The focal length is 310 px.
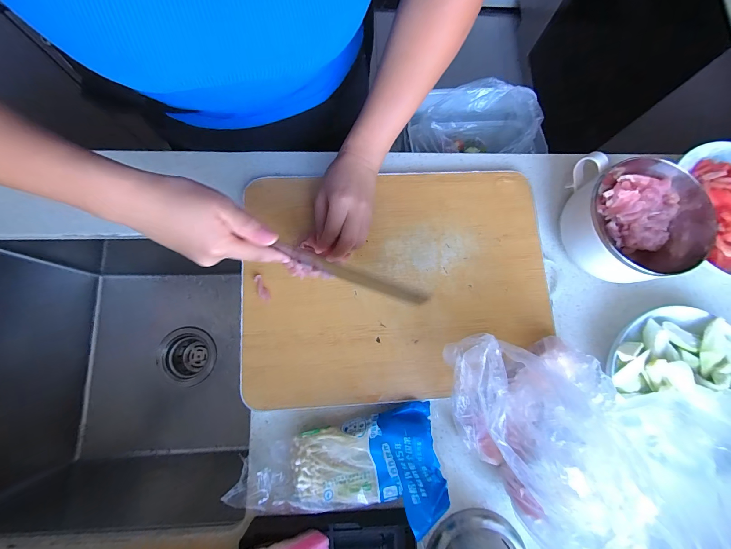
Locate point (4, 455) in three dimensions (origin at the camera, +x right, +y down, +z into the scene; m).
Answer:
(-0.509, 0.255, 0.440)

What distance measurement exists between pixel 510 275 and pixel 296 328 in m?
0.284

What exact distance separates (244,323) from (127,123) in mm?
378

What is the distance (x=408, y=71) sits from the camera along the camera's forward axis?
32.0 centimetres

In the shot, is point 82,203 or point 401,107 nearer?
point 82,203

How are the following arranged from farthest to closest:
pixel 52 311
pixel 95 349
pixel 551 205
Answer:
pixel 95 349 > pixel 52 311 > pixel 551 205

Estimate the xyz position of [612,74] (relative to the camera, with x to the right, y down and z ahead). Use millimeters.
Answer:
(778, -631, 984)

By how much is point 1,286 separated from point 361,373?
53.5 cm

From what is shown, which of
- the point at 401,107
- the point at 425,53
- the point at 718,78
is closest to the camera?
the point at 425,53

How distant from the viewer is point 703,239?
1.245 feet

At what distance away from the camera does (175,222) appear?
25.3 cm

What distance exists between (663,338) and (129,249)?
891 mm

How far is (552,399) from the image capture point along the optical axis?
0.941 feet

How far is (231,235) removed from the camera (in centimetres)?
27.4

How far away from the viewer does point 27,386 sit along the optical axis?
0.473 metres

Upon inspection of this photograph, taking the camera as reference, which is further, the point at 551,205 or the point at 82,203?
the point at 551,205

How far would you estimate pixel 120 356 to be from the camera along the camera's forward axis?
0.622 meters

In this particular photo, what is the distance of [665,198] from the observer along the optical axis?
39.6 centimetres

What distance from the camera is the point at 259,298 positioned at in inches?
15.39

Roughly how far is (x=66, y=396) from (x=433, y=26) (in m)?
0.754

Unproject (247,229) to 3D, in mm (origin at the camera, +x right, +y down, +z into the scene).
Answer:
(-103, -39, 274)

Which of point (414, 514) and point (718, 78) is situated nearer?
point (414, 514)

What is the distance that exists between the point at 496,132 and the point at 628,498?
1.963 ft
